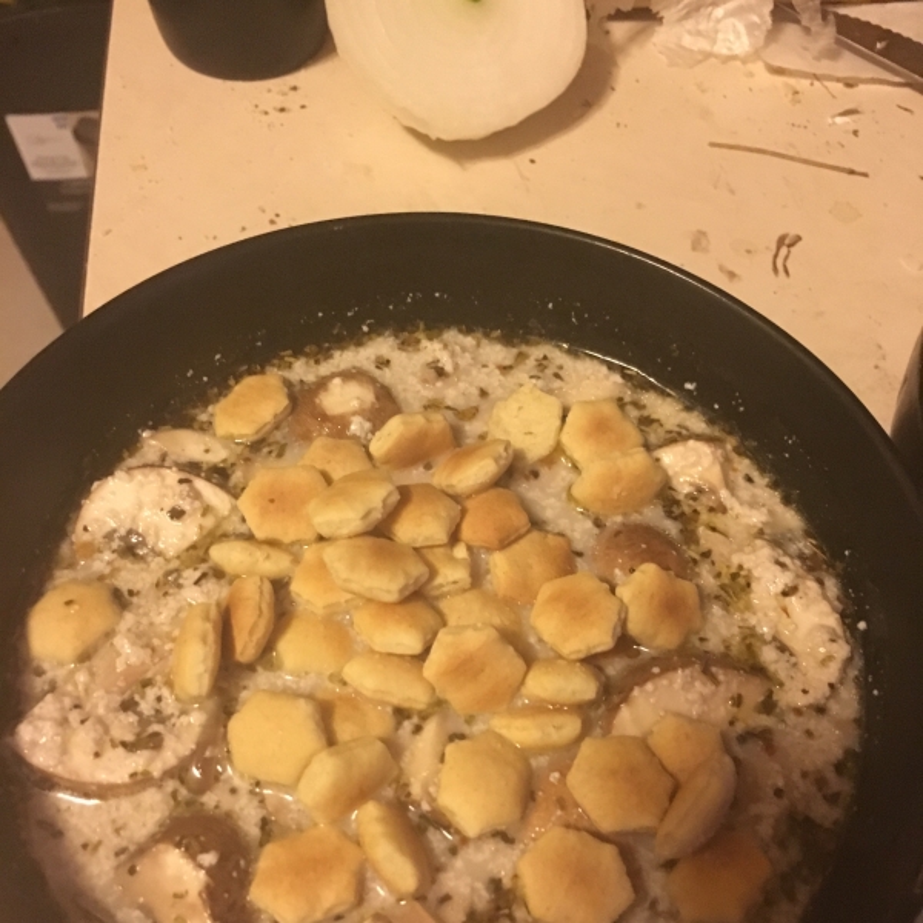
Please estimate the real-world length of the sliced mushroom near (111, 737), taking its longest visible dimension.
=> Around 0.040 m.
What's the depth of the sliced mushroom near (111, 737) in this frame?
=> Around 0.295 m.
